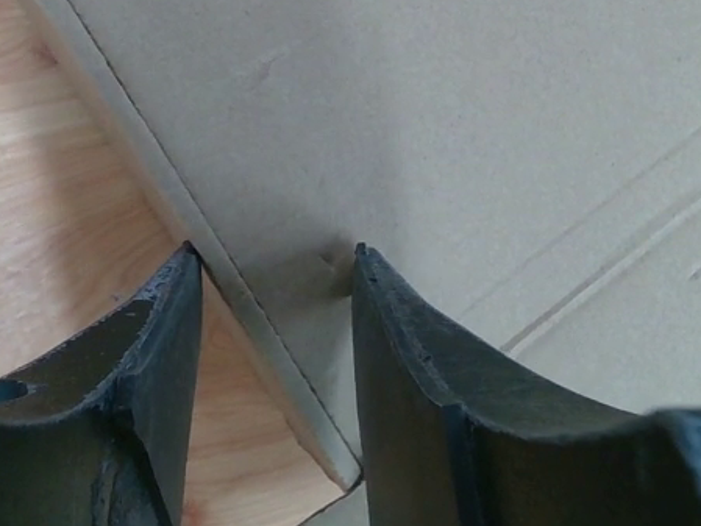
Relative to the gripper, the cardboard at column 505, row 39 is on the right.
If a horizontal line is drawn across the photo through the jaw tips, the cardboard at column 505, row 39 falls above it.
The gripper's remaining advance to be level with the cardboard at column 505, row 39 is 5 centimetres.
